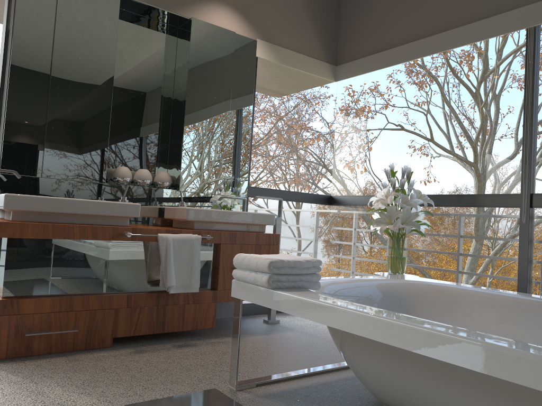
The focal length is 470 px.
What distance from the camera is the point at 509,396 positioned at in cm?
143

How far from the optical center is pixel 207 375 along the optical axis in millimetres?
2363

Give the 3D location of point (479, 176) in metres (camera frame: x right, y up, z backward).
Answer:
(6.64, 0.68, -14.93)

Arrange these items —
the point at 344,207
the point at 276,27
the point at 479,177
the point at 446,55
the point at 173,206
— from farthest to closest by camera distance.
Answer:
1. the point at 344,207
2. the point at 479,177
3. the point at 446,55
4. the point at 276,27
5. the point at 173,206

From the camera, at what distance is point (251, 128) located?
3941mm

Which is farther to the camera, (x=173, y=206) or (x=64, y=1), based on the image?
(x=173, y=206)

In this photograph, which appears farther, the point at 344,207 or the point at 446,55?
the point at 344,207

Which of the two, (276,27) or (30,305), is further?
(276,27)

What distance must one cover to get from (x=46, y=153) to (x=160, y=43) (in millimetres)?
1294

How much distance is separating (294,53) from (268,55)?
300 mm

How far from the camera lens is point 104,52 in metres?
3.17

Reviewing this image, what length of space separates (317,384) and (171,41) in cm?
277

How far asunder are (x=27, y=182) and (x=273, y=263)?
70.9 inches

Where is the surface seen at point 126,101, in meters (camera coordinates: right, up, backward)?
(-1.08, 0.72, -3.50)

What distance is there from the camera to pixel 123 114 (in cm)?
348

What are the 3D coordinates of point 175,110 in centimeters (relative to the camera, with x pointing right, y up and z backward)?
(-75, 69, -367)

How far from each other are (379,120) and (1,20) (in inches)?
253

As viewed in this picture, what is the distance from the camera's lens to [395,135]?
248 inches

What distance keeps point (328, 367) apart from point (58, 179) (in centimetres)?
203

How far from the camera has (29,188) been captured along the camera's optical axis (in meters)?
2.91

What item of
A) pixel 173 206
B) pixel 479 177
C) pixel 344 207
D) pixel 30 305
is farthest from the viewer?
pixel 344 207

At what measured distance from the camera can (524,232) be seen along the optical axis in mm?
3031

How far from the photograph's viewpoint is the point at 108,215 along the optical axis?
2.80 meters
